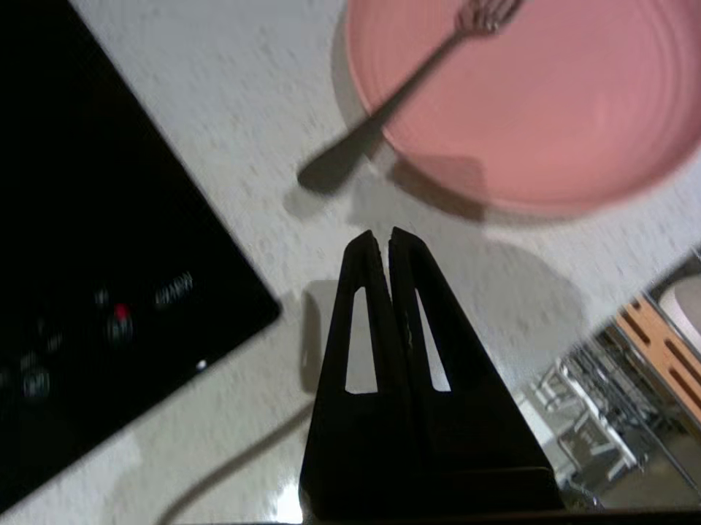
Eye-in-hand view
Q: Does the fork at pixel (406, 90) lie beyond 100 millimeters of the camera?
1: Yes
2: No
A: 1: Yes
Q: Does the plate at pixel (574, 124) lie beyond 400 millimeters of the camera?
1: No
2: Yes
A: 1: No
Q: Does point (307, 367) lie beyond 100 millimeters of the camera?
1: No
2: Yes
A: 2: Yes
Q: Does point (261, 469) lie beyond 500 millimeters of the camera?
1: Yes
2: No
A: 2: No
